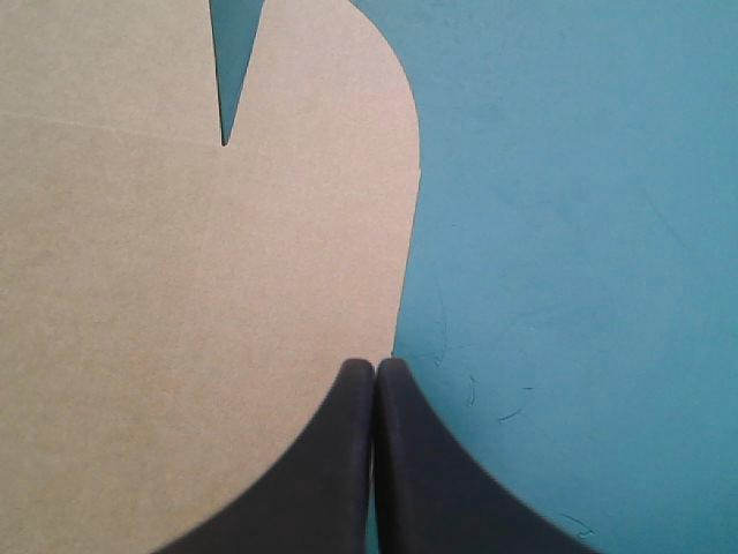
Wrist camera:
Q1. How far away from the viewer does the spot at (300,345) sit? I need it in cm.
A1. About 26.0 centimetres.

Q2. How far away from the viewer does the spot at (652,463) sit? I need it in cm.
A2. About 25.1 centimetres.

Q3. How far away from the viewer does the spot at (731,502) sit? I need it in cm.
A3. About 24.7 centimetres.

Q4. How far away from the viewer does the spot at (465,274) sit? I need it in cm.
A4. About 27.1 centimetres.

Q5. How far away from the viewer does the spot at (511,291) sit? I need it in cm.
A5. About 26.9 centimetres.

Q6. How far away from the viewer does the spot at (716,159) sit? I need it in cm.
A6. About 27.8 centimetres.

